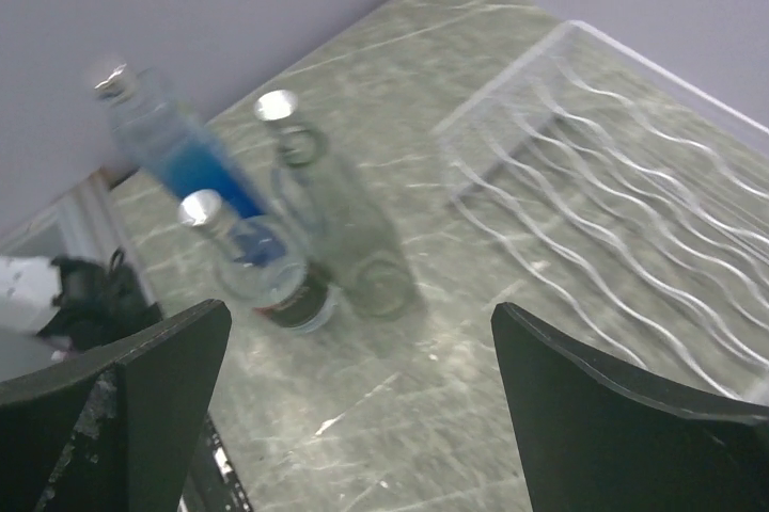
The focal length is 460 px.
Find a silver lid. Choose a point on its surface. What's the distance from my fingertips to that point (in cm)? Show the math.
Where the fingertips would meet: at (356, 312), depth ≈ 14.9 cm
Silver lid: at (277, 111), depth ≈ 40.0 cm
Ahead = object depth - fingertip depth = 40.0 - 14.9 = 25.1 cm
Right of the fingertips ≈ -7.9 cm
Down from the fingertips ≈ -14.2 cm
Total distance = √(ahead² + right² + down²) = √(25.1² + (-7.9)² + (-14.2)²) = 29.9 cm
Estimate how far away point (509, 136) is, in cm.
57.1
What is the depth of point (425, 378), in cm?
51.8
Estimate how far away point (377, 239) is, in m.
0.420
